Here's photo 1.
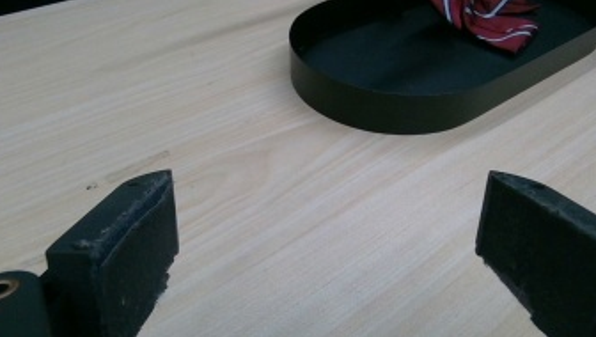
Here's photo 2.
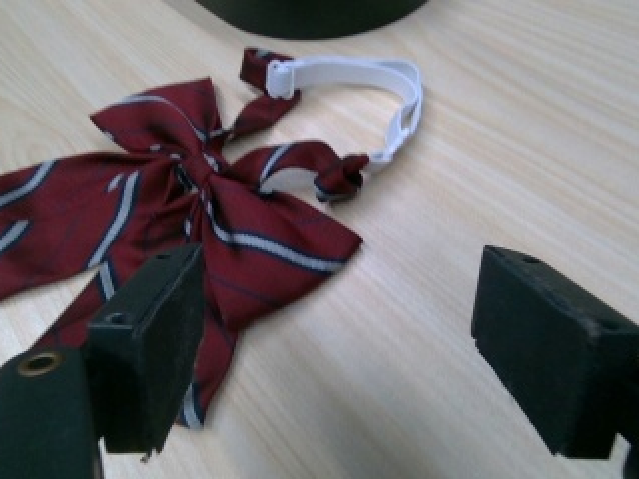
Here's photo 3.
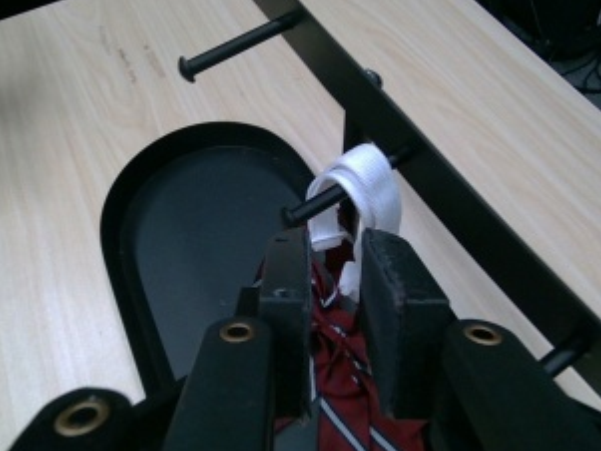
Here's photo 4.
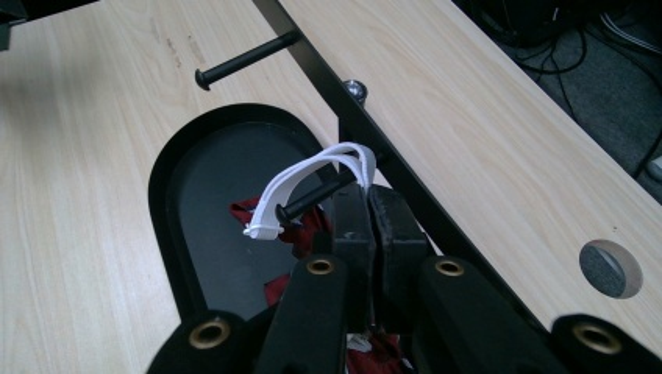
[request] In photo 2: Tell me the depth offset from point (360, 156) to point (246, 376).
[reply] -2.5 centimetres
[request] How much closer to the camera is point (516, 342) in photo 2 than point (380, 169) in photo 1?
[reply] 14.2 centimetres
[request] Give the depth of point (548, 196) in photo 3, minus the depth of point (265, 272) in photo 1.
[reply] 14.6 centimetres
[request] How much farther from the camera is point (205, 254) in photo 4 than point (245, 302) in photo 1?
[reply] 11.6 centimetres
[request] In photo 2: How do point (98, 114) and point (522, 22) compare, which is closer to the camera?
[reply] point (98, 114)
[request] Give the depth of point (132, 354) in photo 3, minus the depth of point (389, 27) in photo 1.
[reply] -8.5 centimetres
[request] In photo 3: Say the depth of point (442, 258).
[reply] 30.8 centimetres
